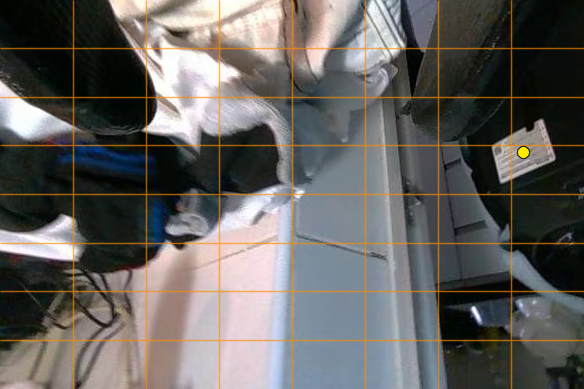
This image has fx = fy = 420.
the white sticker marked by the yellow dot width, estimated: 6.0 centimetres
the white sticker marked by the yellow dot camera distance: 44.1 centimetres
